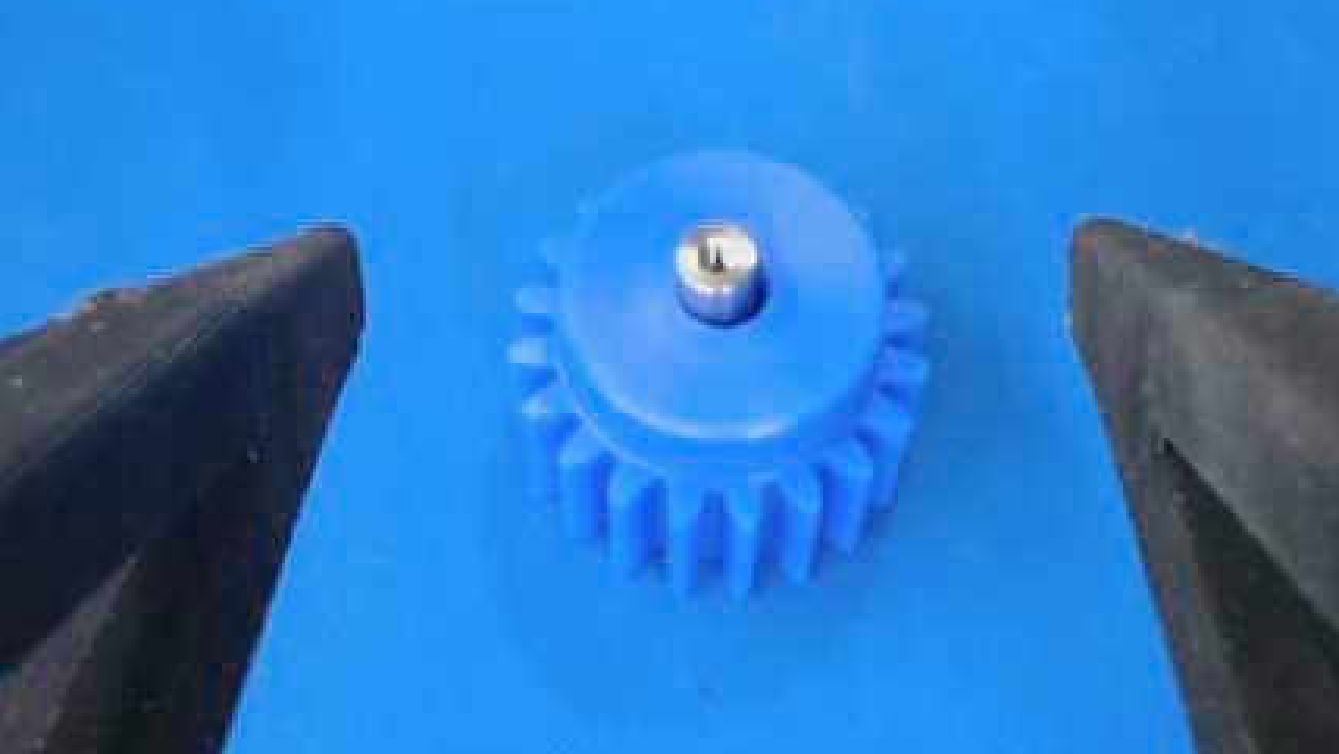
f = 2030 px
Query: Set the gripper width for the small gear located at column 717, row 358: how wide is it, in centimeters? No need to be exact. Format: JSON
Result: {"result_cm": 6}
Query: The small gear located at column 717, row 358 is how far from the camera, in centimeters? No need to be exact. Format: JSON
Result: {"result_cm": 29}
